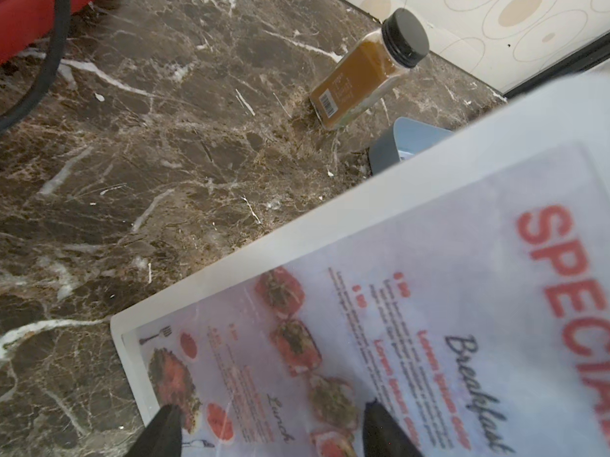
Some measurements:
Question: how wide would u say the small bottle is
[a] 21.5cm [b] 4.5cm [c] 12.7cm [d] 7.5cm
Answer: [b] 4.5cm

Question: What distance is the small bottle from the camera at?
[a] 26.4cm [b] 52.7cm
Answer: [a] 26.4cm

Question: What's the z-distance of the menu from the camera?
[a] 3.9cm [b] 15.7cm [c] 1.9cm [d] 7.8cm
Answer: [d] 7.8cm

